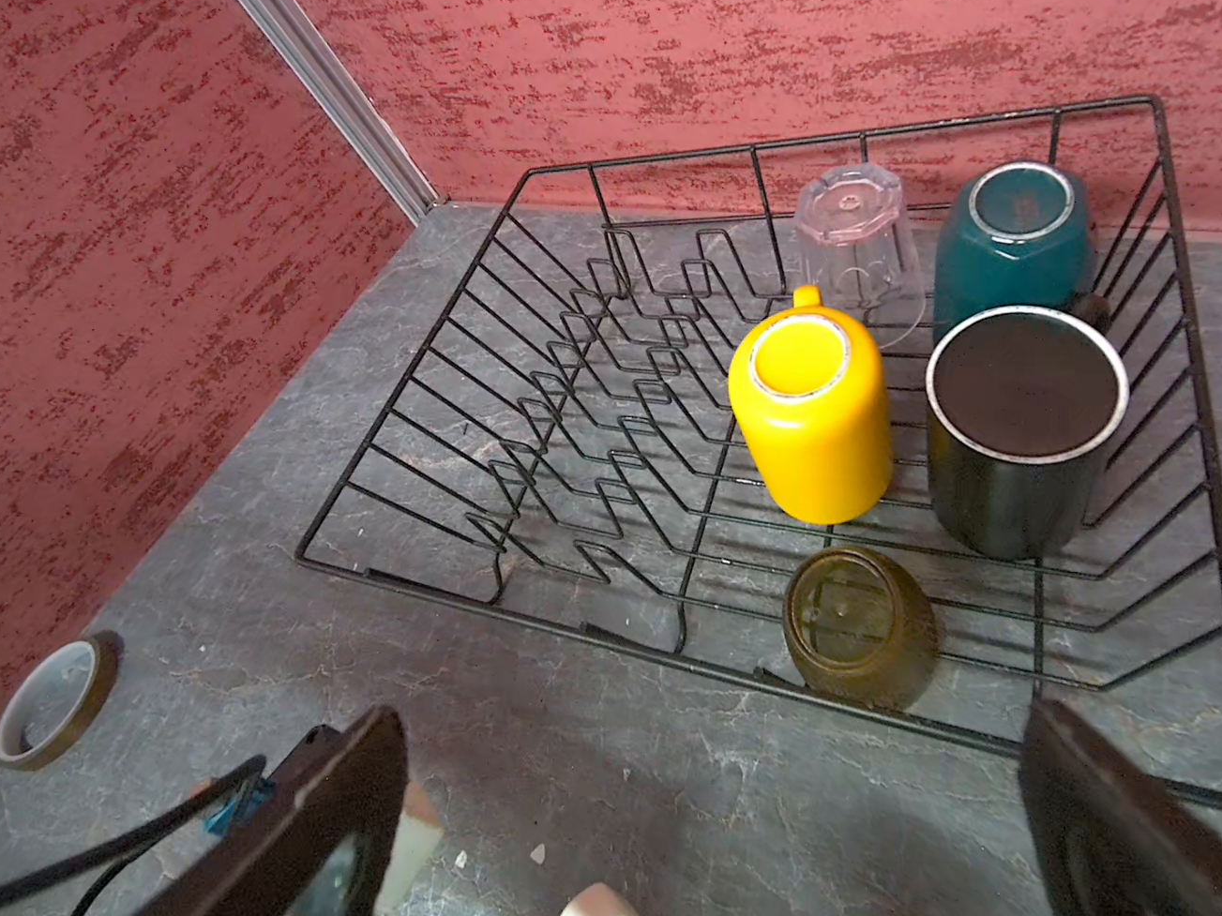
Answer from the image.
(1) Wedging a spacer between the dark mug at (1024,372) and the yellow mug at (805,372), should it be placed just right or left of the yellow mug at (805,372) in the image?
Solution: Right.
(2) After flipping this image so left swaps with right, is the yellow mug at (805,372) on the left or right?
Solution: Left.
